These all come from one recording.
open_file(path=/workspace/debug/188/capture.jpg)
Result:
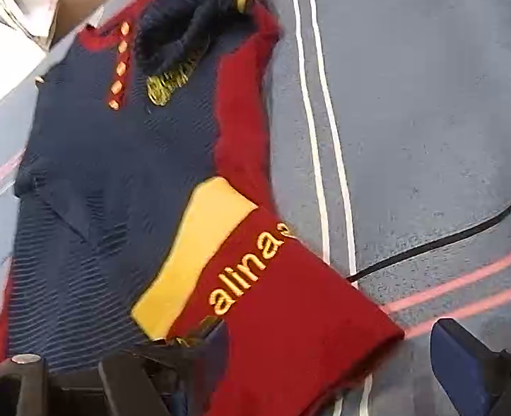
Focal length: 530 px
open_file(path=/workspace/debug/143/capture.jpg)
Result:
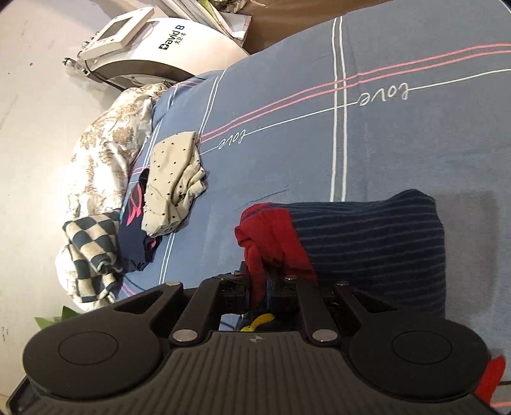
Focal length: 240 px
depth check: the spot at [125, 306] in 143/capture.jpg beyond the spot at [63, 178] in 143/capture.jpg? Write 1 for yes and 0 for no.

0

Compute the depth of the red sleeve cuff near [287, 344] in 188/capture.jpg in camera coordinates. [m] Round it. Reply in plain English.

Depth: 0.23 metres.

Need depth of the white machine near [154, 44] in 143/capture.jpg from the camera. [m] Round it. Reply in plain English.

Estimated at 0.77 metres.

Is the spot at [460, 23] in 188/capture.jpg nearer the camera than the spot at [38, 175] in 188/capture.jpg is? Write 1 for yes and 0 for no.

1

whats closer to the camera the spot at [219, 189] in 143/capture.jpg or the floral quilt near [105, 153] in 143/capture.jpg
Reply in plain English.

The spot at [219, 189] in 143/capture.jpg.

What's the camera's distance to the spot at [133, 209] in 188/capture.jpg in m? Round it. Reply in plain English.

Close to 0.35 metres.

